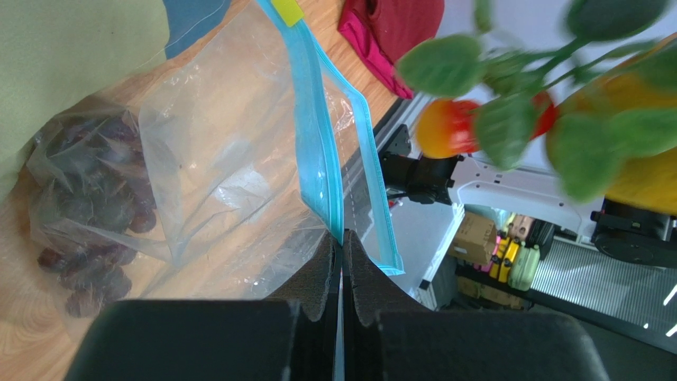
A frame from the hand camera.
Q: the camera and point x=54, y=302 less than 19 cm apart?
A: no
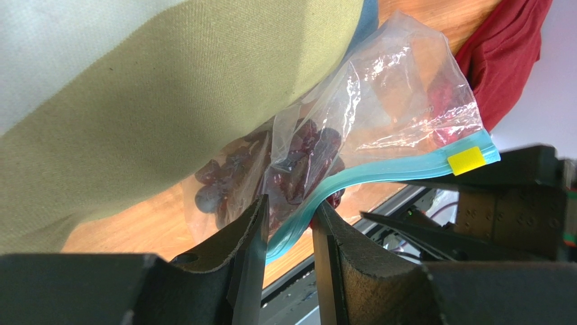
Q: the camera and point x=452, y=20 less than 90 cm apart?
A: yes
